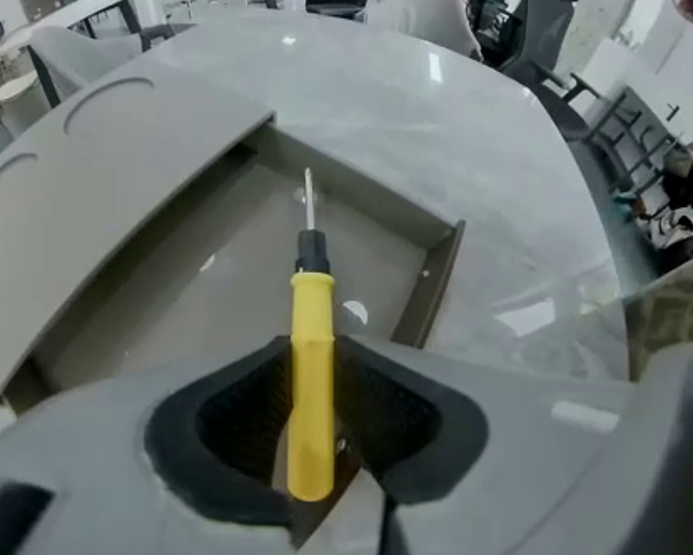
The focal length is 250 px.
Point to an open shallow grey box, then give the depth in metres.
<194, 278>, 0.139 meters
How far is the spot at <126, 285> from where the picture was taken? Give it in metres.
~0.126 meters
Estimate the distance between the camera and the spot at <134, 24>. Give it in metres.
~0.491 meters
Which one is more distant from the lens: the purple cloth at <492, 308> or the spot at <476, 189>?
No purple cloth in view
